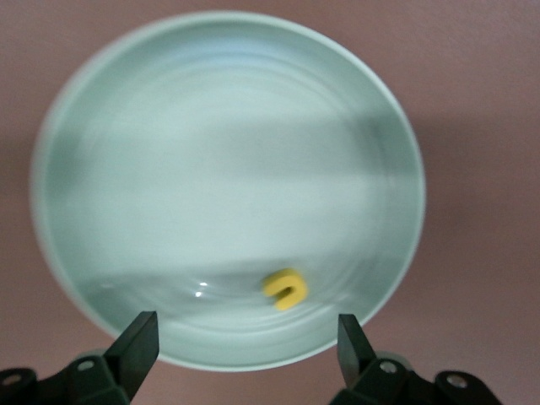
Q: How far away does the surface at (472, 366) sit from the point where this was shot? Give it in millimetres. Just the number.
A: 250
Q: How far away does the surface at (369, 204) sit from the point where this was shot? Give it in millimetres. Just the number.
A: 187
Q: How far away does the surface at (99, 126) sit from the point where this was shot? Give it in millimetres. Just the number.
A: 161
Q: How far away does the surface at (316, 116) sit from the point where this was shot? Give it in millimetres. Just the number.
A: 171
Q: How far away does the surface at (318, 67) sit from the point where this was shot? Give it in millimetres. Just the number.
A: 152
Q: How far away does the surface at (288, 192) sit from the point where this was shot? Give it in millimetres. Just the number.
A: 187
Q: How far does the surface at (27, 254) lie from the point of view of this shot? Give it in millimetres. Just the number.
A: 196
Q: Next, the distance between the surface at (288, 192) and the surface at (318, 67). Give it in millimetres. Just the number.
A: 69
